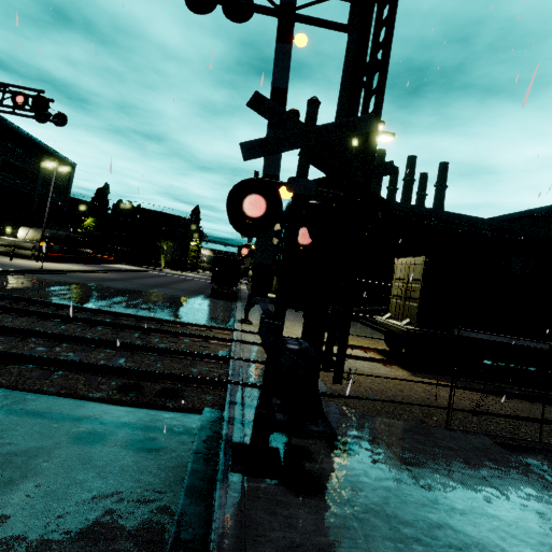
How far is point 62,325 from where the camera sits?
36.8 feet

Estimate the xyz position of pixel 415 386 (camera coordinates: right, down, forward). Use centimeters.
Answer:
(396, 310, 1006)

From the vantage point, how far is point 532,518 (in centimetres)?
474

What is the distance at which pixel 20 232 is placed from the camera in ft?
138

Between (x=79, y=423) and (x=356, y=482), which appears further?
(x=79, y=423)

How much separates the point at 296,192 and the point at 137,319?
36.6 feet

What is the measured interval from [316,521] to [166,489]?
1869 millimetres

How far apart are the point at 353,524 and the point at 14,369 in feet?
22.5

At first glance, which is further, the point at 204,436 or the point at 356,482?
the point at 204,436

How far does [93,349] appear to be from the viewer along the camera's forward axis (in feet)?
29.8

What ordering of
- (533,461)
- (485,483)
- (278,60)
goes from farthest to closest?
(533,461) > (485,483) > (278,60)

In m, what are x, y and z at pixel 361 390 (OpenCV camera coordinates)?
(2.14, 2.84, 8.95)

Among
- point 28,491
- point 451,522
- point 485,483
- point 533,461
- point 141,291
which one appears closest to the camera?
point 28,491

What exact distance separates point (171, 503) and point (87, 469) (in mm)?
1234

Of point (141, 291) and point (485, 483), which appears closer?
point (485, 483)

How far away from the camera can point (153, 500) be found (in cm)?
419

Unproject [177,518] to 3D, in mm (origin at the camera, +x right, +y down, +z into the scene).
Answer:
(-1071, 2596, 3897)

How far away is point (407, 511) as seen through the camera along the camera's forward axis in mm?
4401

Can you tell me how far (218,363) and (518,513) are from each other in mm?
6914

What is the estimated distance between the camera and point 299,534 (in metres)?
3.71

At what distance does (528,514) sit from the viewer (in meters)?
4.79

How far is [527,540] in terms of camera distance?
4261 mm

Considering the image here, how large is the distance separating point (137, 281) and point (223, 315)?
57.5 feet
